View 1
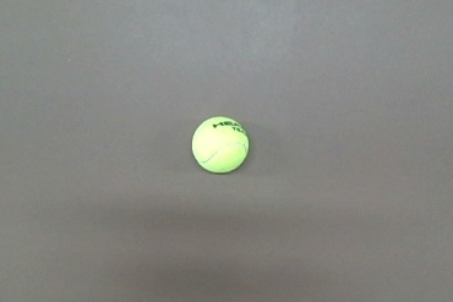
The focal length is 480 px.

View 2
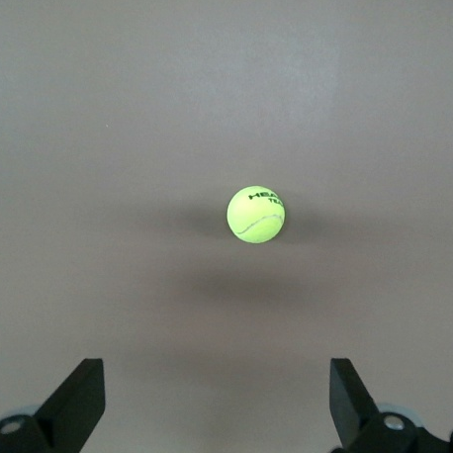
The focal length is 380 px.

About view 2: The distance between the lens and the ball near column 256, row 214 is four hundred eighteen millimetres.
